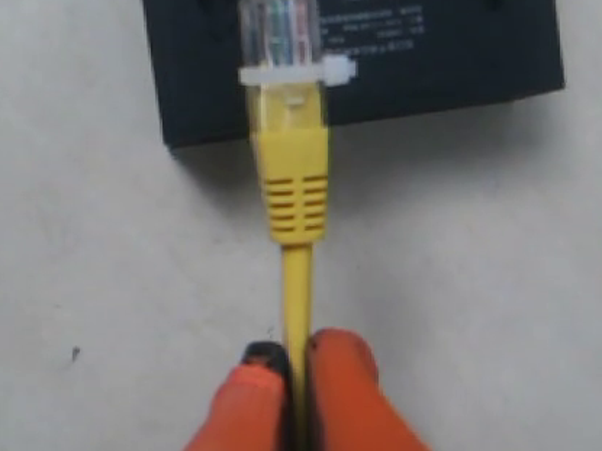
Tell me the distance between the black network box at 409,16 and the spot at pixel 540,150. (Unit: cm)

I'd say 5.2 cm.

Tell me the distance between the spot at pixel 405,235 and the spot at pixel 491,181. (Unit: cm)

I'd say 2.4 cm.

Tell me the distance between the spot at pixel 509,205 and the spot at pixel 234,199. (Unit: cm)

I'd say 6.4 cm.

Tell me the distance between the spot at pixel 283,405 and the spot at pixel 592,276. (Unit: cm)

I'd say 10.6 cm.

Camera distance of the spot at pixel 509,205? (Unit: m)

About 0.168 m from the camera.

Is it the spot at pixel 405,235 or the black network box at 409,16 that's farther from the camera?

My answer is the spot at pixel 405,235.

